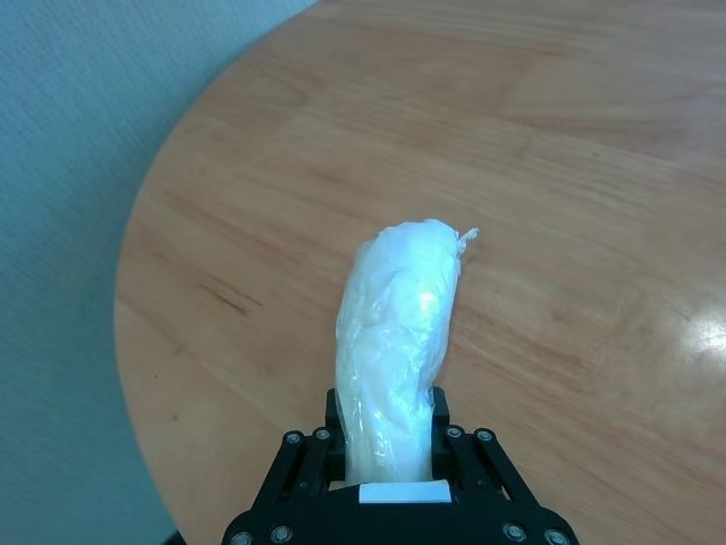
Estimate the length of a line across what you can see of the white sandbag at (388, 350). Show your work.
Physical span: about 3.9 cm
Edge pixels: (337, 341), (441, 360)
Span in pixels = sqrt((441 - 337)^2 + (360 - 341)^2) = 106 px
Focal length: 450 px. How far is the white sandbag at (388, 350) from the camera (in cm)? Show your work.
Distance from the camera = focal length * physical span / span in pixels = 450 * 3.9 / 106 = 16.6 cm
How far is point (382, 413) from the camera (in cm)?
14.4
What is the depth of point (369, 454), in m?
0.14
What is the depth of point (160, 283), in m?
0.27
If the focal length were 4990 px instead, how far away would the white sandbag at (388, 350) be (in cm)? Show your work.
Distance from the camera = focal length * physical span / span in pixels = 4990 * 3.9 / 106 = 183.6 cm
